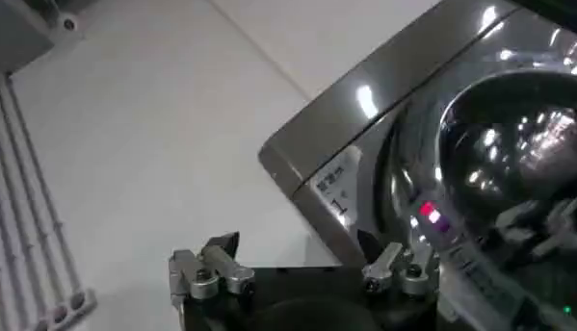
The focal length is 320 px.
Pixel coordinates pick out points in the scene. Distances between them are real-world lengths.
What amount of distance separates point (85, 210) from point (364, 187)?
1623 millimetres

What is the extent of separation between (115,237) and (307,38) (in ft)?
4.886

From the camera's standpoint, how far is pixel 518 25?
0.673 meters

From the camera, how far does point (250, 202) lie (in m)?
1.500

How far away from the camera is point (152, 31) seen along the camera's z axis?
2141mm

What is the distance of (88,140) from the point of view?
1.867 m

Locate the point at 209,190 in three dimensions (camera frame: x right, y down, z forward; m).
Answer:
(-0.391, 0.126, 1.570)

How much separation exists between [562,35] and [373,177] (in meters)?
0.486

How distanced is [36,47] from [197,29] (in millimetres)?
1259

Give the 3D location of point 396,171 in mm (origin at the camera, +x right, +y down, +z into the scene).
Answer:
(211, 12, 624)

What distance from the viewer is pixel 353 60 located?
5.599ft

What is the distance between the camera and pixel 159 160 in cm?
170.8

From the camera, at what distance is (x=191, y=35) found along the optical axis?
2.047 m

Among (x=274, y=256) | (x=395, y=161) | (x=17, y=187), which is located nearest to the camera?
(x=395, y=161)

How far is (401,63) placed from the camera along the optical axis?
687 millimetres

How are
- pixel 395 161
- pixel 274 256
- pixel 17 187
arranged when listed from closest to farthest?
1. pixel 395 161
2. pixel 274 256
3. pixel 17 187

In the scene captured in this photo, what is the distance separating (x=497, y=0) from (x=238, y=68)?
1.387m

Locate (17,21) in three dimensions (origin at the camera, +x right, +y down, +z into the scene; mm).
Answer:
(-1811, -963, 2106)

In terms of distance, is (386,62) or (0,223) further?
(0,223)

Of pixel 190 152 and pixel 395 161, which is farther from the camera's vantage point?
pixel 190 152

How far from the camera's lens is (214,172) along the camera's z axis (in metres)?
1.606

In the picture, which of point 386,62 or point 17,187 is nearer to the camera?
point 386,62

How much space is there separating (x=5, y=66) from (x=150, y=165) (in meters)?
1.589
